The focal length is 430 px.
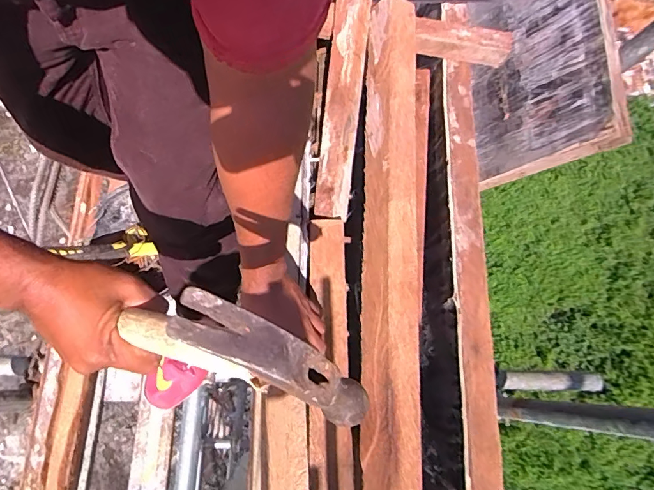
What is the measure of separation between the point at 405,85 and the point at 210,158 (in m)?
0.319

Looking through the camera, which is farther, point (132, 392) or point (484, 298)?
point (132, 392)

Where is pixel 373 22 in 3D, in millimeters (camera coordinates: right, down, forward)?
(75, -362, 715)

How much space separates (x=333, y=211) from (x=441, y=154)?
0.750 feet

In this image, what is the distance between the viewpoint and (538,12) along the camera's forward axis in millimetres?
1075

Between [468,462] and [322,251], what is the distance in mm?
355

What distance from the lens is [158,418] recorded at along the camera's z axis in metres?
0.927

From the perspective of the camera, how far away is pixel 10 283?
0.999 feet

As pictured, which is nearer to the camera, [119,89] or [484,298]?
[119,89]

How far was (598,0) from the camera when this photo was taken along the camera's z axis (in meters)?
0.958

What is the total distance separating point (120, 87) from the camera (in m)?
0.456

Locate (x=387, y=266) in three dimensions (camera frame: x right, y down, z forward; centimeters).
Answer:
(7.7, 2.8, 57.1)

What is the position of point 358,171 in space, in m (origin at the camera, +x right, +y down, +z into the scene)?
(0.053, -0.127, 0.753)

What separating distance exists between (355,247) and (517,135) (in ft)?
1.789

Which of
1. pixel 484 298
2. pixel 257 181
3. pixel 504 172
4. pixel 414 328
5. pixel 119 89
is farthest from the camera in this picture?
pixel 504 172

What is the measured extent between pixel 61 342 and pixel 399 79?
0.562 meters

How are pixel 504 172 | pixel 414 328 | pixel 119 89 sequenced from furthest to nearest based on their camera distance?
pixel 504 172 → pixel 414 328 → pixel 119 89

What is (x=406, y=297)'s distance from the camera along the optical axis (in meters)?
0.572

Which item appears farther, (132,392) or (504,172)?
(504,172)

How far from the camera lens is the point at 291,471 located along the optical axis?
0.507 metres

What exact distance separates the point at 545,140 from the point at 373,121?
50.4cm

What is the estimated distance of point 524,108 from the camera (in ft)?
3.398

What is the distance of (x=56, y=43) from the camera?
1.496ft
